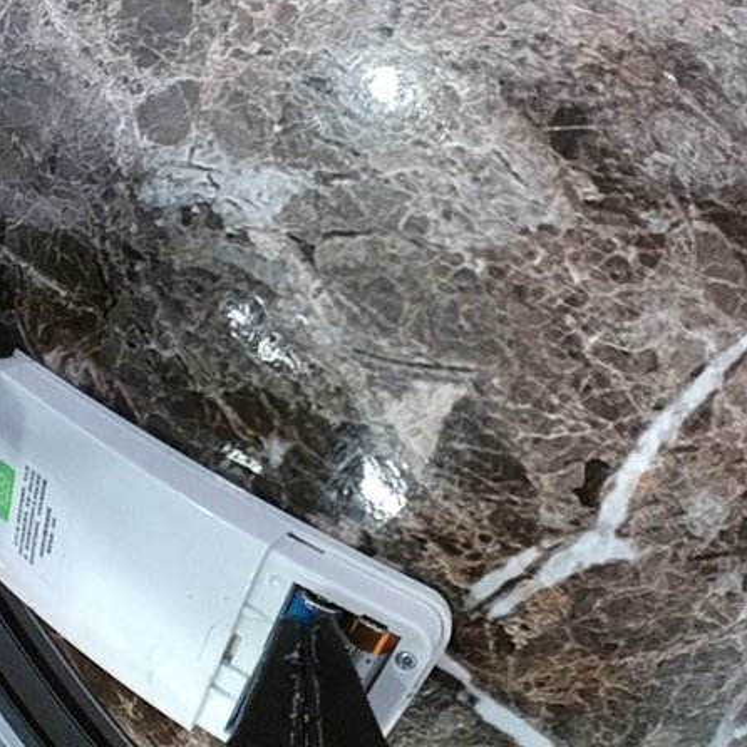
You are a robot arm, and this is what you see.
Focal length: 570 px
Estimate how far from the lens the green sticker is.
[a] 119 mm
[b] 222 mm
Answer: a
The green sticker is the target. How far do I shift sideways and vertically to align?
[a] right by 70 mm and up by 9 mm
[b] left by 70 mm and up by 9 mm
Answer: b
